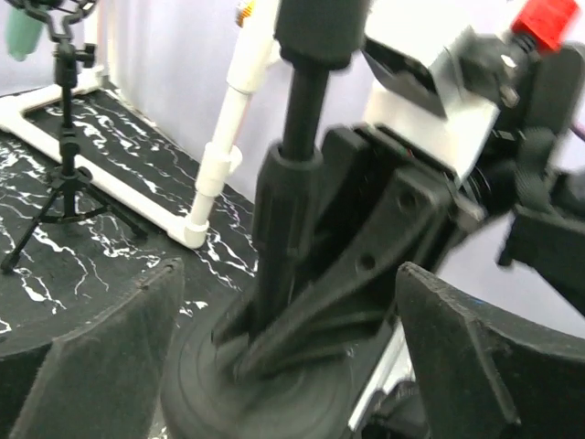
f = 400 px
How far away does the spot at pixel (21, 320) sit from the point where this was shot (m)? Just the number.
0.426
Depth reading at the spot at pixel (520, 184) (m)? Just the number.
0.206
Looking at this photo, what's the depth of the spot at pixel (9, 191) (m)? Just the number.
0.534
